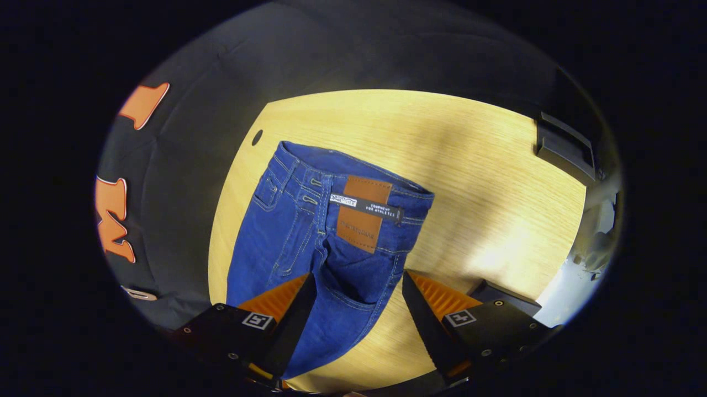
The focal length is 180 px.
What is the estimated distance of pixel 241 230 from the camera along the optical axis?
33.4 cm

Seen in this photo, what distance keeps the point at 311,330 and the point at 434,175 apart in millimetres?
267

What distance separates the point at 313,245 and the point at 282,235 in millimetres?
74

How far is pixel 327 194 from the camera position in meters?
0.169

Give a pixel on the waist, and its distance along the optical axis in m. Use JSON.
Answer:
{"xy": [353, 165], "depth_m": 0.215}

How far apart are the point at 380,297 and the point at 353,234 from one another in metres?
0.071

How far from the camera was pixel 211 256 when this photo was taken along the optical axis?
506 mm

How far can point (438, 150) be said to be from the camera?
16.4 centimetres

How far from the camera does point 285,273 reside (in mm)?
215

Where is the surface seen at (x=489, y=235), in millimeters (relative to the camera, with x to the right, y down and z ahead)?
(120, 33, 122)

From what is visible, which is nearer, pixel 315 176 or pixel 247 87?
pixel 315 176

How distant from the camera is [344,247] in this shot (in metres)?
0.160

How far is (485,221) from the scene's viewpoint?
0.415 ft

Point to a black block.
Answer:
[505,295]

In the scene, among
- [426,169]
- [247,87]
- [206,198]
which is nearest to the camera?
[426,169]

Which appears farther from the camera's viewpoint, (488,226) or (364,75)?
(364,75)

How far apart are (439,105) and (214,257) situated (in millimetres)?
784

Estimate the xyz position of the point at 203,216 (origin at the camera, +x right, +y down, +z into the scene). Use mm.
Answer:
(-568, 57, 483)

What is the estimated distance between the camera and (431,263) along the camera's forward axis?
5.68 inches
